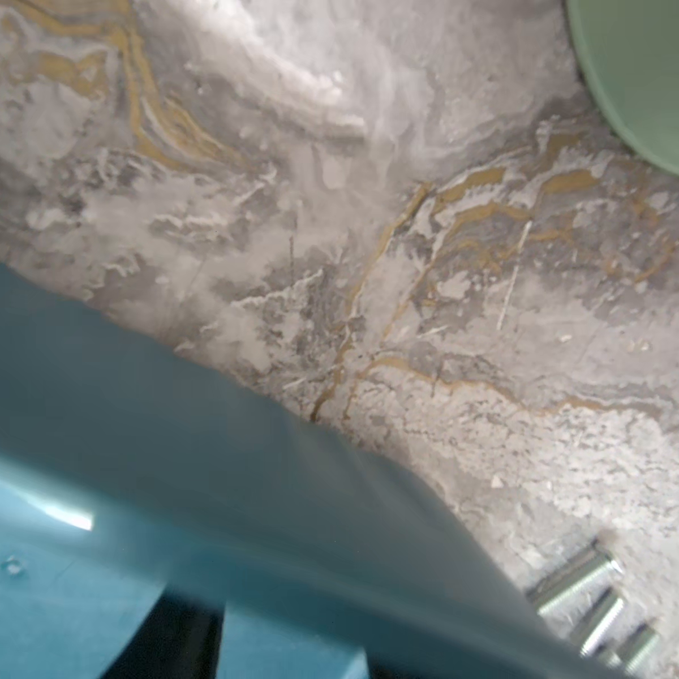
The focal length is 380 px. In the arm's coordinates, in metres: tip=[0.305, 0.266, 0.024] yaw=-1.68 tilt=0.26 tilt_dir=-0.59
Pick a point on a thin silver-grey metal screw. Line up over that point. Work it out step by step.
Thin silver-grey metal screw: at (591, 630)
Spot straight below the gripper: (293, 515)
Gap right in the image ≈ 0.106 m
Gap up in the image ≈ -0.054 m
Image right, in the arm's axes = (cos(yaw), sin(yaw)) = (cos(-1.68), sin(-1.68)) = (-0.109, -0.994)
Image up, in the arm's axes = (-sin(yaw), cos(yaw)) = (0.994, -0.109)
Move = gap right · image right + gap up · image up = 0.106 · (-0.109, -0.994) + (-0.054) · (0.994, -0.109) = (-0.065, -0.099) m
New position = tip + move = (0.305, 0.266) + (-0.065, -0.099) = (0.240, 0.167) m
Distance to move = √((-0.065)² + (-0.099)²) = 0.118 m
Already lined up (within 0.02 m)? 0.118 ≥ 0.02, so no
